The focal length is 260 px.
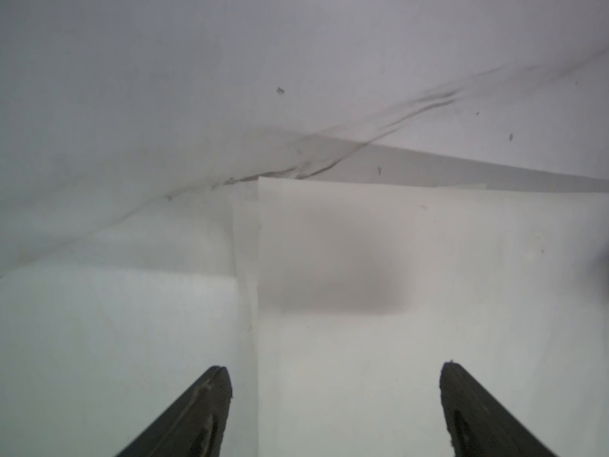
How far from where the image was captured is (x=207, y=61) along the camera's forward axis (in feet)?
0.342

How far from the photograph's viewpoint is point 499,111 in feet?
0.386

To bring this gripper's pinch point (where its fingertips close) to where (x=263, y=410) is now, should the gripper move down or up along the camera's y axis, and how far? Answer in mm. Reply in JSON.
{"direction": "down", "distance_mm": 50}

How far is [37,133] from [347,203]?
4.98 inches

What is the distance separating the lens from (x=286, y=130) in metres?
0.113

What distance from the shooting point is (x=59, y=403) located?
0.140 metres

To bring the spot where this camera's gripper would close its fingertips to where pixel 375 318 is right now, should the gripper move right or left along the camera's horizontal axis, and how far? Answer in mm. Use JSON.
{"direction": "right", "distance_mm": 33}

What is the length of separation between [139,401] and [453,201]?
0.195m

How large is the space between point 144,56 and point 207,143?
3.5 centimetres

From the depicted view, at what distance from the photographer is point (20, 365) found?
13.1 cm

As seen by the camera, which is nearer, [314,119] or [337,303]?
[314,119]

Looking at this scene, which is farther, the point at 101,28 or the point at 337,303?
the point at 337,303

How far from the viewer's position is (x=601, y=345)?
153mm

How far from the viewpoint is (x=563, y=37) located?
0.363 feet

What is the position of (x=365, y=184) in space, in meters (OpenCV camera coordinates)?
(0.030, -0.020, 0.122)

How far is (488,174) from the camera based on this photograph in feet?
0.409

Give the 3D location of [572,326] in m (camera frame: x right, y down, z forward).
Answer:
(0.170, 0.058, 0.148)

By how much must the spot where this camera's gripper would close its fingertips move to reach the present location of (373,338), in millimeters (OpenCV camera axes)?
(32, 8, 49)

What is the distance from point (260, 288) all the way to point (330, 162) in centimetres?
6.9

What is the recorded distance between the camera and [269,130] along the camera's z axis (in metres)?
0.113

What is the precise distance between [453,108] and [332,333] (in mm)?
124

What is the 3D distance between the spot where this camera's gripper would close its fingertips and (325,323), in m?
0.047

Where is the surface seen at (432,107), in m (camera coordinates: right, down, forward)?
(0.060, -0.053, 0.115)

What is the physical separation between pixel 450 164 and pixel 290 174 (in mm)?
80
